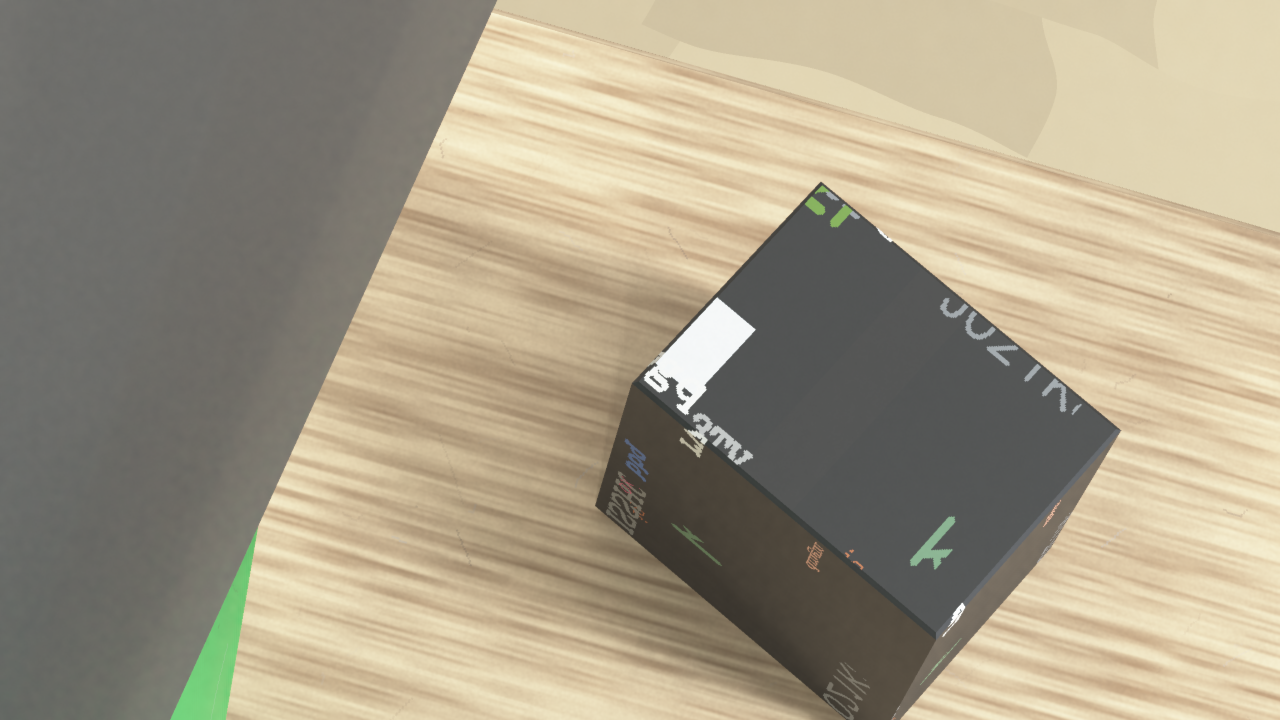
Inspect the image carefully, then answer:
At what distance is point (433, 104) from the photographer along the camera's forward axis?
408 mm

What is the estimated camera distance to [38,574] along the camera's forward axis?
19.33 inches

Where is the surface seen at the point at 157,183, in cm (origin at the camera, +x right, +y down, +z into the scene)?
(-3.9, -1.4, 38.7)

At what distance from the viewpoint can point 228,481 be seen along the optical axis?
19.11 inches

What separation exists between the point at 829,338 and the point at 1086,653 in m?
0.097

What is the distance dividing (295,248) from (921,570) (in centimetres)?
41.2

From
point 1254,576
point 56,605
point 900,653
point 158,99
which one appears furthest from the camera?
point 1254,576

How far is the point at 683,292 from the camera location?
905 millimetres

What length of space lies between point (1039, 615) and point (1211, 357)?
63mm

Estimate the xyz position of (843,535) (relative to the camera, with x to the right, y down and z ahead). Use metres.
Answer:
(0.035, 0.030, 0.818)

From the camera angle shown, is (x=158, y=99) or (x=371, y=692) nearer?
(x=158, y=99)

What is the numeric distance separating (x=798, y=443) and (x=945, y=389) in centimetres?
2.8

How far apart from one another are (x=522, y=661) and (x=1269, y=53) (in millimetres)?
898

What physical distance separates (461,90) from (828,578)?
142 mm

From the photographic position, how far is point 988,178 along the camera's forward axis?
3.016 ft

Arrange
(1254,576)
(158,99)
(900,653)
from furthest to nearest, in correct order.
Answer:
(1254,576), (900,653), (158,99)

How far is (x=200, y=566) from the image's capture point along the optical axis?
0.519 m

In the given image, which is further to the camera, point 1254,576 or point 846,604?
point 1254,576

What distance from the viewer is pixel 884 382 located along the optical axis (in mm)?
828

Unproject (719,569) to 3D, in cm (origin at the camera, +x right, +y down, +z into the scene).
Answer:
(1.4, 3.8, 86.5)

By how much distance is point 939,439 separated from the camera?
2.708 feet

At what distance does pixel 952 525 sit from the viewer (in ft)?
2.691
